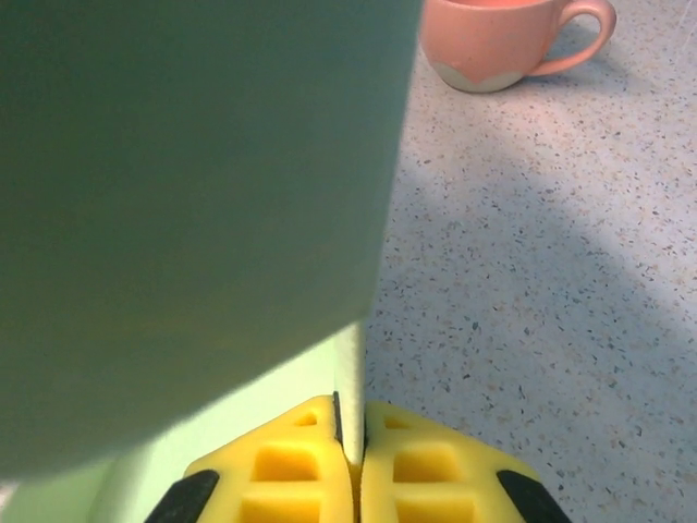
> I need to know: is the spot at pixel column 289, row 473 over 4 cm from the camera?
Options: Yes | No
Yes
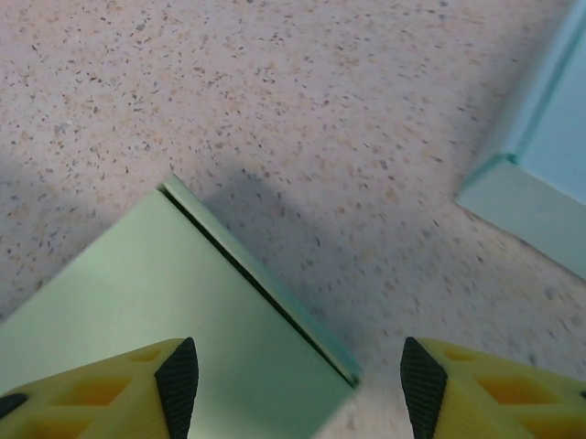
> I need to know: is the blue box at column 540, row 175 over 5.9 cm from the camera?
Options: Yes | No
Yes
